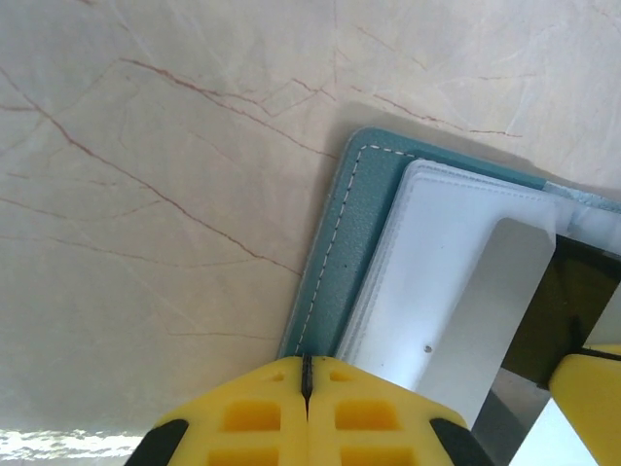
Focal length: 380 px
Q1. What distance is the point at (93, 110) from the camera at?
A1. 6.0cm

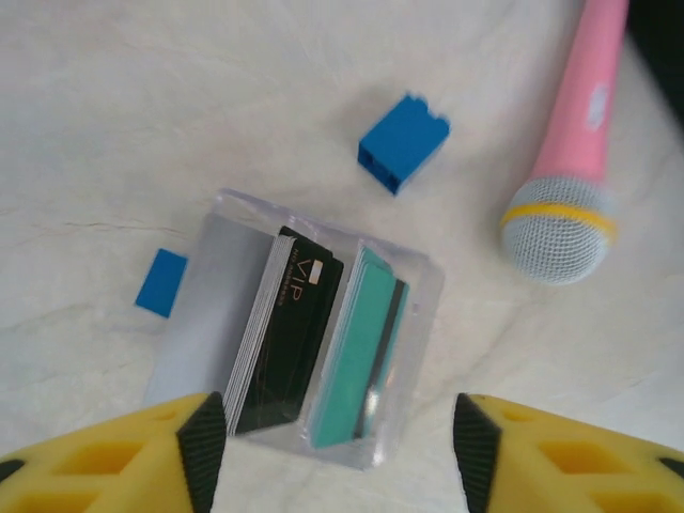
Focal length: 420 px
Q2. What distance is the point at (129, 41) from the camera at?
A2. 26.1cm

